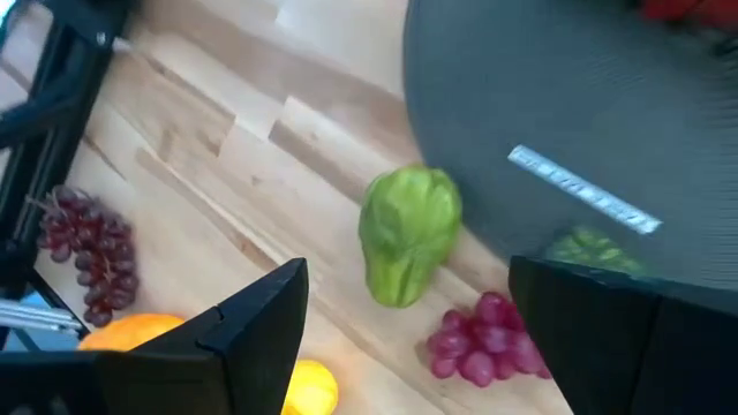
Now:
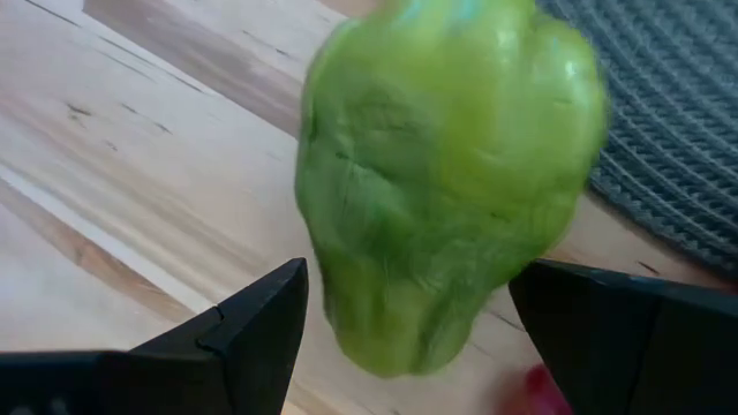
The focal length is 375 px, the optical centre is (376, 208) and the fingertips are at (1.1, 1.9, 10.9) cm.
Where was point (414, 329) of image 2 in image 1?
[398, 283]
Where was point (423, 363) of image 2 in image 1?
[403, 301]
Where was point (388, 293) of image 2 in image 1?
[388, 267]
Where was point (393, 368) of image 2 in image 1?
[390, 302]
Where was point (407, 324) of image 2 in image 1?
[395, 281]
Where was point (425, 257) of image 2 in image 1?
[400, 254]
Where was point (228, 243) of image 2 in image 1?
[317, 246]
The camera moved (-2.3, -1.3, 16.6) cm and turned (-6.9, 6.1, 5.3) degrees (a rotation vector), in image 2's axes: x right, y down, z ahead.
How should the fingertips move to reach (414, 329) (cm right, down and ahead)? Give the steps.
Match in image 1: (398, 283)
Lens distortion: small
Without the rotation = (398, 283) rotated by (6.9, -6.1, -5.3) degrees = (363, 236)
Parallax in y = 236 - 329 = -93 px
Pixels from centre = 236 - 208 = 28 px
Depth = (focal length * move down - pixels from centre * move ahead) / parallax = (375 * (-1.3) - 28 * 16.6) / (-93) = (-487.5 - 464.8) / (-93) = -952.3 / (-93) = 10.2 cm
Right of the camera = (x - centre x) * depth / focal length = (414 - 376) * 10.2 / 375 = 1.0 cm
Down from the camera = (y - centre y) * depth / focal length = (329 - 208) * 10.2 / 375 = 3.3 cm
Offset = (right, down, depth) - fingertips = (1.0, 3.3, 10.2) - (1.1, 1.9, 10.9) = (-0.1, 1.4, -0.7) cm
Between the fingers? maybe
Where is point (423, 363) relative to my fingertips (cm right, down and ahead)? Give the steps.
Match in image 1: (403, 301)
Lens distortion: small
Without the rotation = (403, 301) rotated by (6.9, -6.1, -5.3) degrees = (369, 253)
Parallax in y = 253 - 363 = -110 px
Pixels from centre = 253 - 208 = 45 px
Depth = (focal length * move down - pixels from centre * move ahead) / parallax = (375 * (-1.3) - 45 * 16.6) / (-110) = (-487.5 - 747) / (-110) = -1234.5 / (-110) = 11.2 cm
Right of the camera = (x - centre x) * depth / focal length = (423 - 376) * 11.2 / 375 = 1.4 cm
Down from the camera = (y - centre y) * depth / focal length = (363 - 208) * 11.2 / 375 = 4.6 cm
Offset = (right, down, depth) - fingertips = (1.4, 4.6, 11.2) - (1.1, 1.9, 10.9) = (0.3, 2.7, 0.3) cm
Between the fingers? no
